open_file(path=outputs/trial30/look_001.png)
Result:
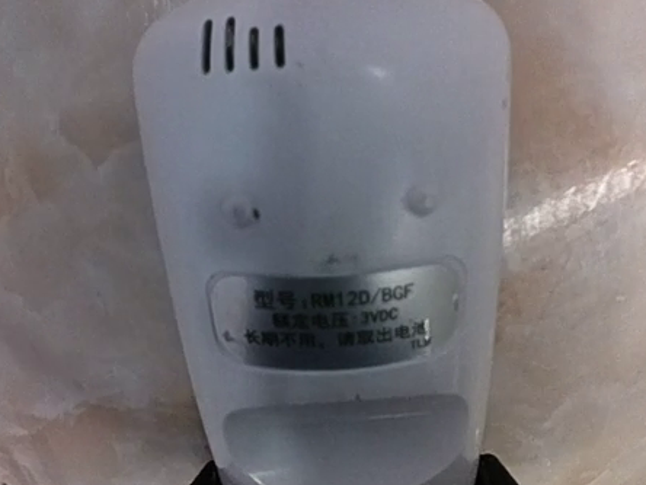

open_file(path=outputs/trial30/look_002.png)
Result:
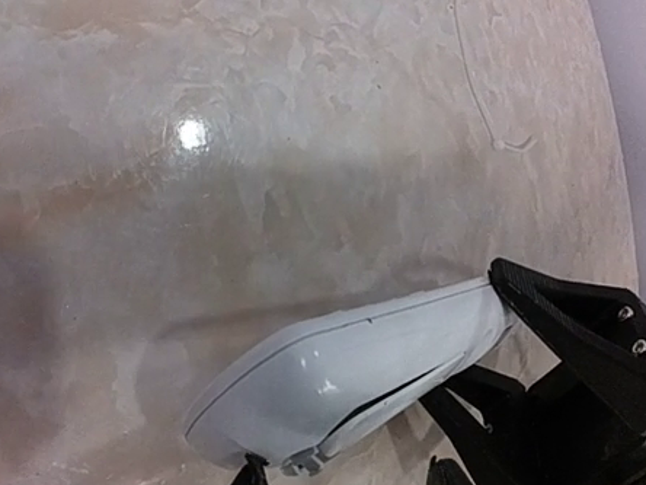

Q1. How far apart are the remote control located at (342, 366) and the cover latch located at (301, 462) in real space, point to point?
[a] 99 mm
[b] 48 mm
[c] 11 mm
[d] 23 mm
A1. [d] 23 mm

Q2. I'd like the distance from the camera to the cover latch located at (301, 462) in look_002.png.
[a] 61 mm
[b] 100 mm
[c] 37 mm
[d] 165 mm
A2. [b] 100 mm

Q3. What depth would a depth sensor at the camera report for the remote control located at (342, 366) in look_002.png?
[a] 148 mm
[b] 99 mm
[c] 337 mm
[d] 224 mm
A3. [b] 99 mm

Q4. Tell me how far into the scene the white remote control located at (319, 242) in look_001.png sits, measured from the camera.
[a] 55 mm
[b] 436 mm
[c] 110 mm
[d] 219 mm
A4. [a] 55 mm

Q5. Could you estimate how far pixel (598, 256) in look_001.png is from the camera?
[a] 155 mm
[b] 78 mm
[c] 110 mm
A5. [b] 78 mm

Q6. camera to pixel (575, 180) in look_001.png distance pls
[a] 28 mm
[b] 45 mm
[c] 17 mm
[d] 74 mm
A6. [d] 74 mm

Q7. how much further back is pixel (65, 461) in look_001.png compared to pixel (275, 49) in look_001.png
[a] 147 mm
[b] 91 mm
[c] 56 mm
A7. [c] 56 mm

